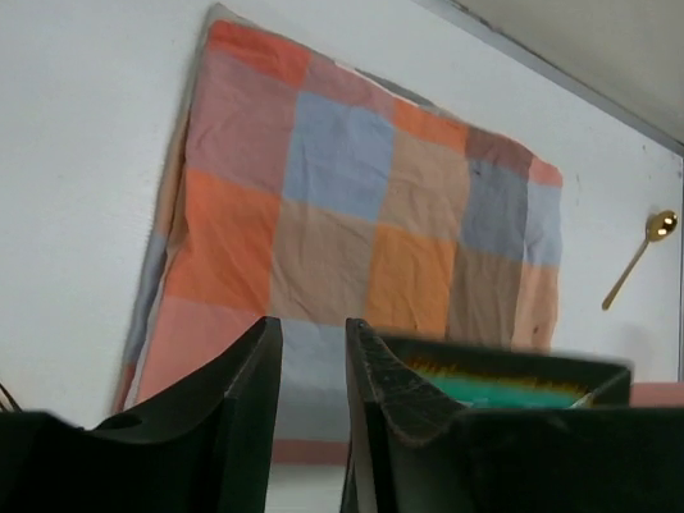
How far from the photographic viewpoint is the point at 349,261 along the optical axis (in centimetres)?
47.1

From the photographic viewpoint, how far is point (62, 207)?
1.179 ft

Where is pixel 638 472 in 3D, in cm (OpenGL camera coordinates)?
(1.8, -1.3, -3.1)

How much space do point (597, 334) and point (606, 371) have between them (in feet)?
1.104

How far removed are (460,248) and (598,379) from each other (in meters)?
0.214

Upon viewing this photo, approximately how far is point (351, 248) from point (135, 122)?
214 millimetres

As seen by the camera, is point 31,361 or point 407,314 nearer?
point 31,361

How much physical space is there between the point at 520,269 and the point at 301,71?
327 mm

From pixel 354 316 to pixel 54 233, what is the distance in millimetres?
258

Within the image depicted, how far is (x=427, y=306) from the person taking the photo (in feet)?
1.680

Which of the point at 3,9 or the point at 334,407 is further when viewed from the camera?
the point at 334,407

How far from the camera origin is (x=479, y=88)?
0.594m

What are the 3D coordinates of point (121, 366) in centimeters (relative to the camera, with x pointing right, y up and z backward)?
(-16.6, -8.3, -36.8)

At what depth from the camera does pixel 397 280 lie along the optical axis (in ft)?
1.631

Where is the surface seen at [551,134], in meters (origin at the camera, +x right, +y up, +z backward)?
(0.270, 0.156, -0.654)

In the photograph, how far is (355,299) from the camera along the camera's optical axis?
47.2 cm

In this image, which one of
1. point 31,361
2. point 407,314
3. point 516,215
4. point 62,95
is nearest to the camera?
point 31,361

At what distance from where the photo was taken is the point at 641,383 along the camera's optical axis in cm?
69.3

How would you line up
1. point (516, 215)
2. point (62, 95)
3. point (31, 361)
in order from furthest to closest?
point (516, 215) > point (62, 95) > point (31, 361)

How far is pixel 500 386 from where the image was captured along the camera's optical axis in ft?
1.093

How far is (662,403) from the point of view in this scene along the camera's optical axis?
635mm

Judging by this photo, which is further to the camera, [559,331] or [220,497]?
[559,331]

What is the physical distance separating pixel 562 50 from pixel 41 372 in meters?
0.683
